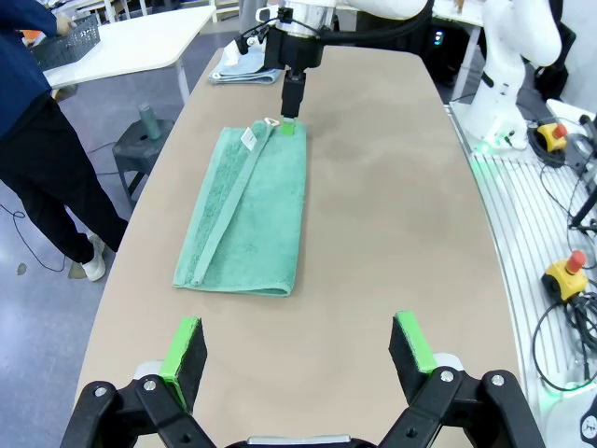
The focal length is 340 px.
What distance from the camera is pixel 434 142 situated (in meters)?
0.63

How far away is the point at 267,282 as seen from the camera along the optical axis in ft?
1.46

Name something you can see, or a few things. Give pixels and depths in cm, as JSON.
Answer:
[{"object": "basket", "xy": [79, 42], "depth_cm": 95.7}, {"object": "white side table", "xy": [150, 42], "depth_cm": 99.9}]

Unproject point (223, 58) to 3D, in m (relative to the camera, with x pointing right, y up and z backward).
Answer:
(-0.199, 0.461, -0.815)

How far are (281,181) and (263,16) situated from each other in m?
0.28

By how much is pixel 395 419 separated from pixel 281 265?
253mm

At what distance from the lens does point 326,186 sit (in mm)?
556

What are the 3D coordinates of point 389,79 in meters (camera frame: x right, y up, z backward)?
(0.229, 0.375, -0.767)

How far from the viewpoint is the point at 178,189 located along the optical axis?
1.843ft

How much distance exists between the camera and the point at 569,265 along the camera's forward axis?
524mm

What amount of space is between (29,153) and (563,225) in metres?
1.46

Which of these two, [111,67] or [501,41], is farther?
[111,67]

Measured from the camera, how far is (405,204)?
53.1 centimetres

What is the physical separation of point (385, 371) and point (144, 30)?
55.43 inches

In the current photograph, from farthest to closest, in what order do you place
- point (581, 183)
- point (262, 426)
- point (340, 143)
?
point (581, 183) → point (340, 143) → point (262, 426)

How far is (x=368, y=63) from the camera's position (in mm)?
821

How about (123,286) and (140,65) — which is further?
(140,65)

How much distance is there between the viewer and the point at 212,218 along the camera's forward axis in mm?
519
